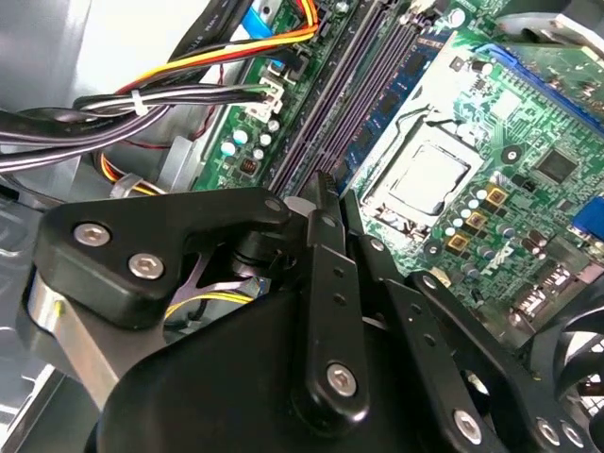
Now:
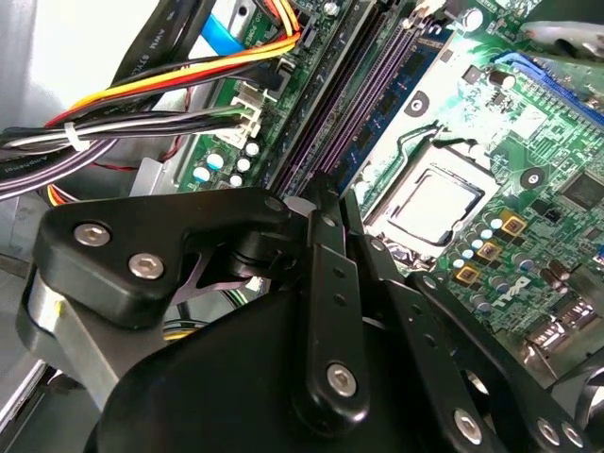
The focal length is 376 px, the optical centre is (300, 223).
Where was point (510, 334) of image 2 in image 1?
[497, 302]
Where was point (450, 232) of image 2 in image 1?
[442, 203]
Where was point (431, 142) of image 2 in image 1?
[425, 122]
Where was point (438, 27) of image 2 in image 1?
[429, 23]
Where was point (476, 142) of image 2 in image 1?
[462, 123]
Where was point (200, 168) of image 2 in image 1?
[227, 143]
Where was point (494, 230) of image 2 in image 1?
[479, 201]
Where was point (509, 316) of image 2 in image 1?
[496, 284]
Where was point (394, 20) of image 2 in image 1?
[393, 17]
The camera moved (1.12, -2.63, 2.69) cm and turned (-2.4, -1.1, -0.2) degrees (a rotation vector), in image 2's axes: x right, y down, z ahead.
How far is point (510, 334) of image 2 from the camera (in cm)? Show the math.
Same point in image 1: (497, 302)
Lens distortion: small
Without the rotation = (497, 302) rotated by (2.4, 1.1, 0.2) degrees = (504, 287)
Disparity in y = 287 - 334 = -47 px
Pixels from centre = 287 - 223 = 64 px
Depth = (focal length · move down - pixels from centre · move ahead) / disparity = (376 · (-2.63) - 64 · 2.69) / (-47) = (-988.88 - 172.16) / (-47) = -1161.04 / (-47) = 24.7 cm
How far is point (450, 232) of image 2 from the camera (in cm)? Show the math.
Same point in image 1: (442, 203)
Lens distortion: small
Without the rotation = (442, 203) rotated by (2.4, 1.1, 0.2) degrees = (451, 187)
Disparity in y = 187 - 232 = -45 px
Pixels from centre = 187 - 223 = -36 px
Depth = (focal length · move down - pixels from centre · move ahead) / disparity = (376 · (-2.63) - (-36) · 2.69) / (-45) = (-988.88 - (-96.84)) / (-45) = -892.04 / (-45) = 19.8 cm
